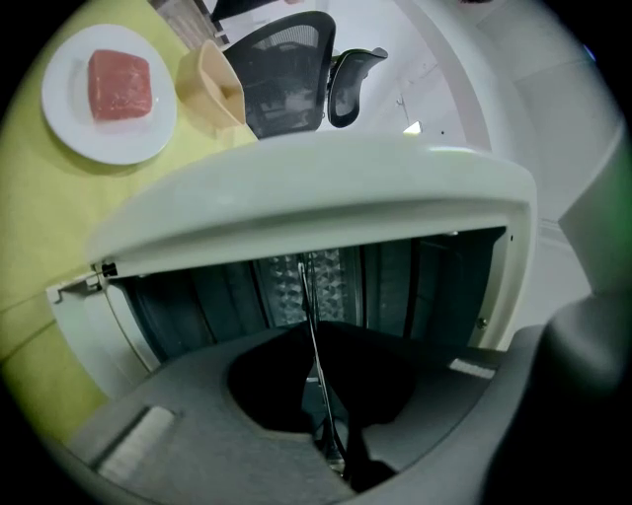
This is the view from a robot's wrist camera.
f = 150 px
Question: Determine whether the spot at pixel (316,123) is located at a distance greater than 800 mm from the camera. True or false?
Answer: false

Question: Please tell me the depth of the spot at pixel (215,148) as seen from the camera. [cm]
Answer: about 20.6 cm

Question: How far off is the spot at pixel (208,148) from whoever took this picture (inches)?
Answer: about 7.3 in

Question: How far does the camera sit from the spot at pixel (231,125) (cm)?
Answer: about 21.2 cm

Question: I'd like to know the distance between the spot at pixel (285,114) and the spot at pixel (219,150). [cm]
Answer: about 34.4 cm

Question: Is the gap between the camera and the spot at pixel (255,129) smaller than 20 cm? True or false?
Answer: false

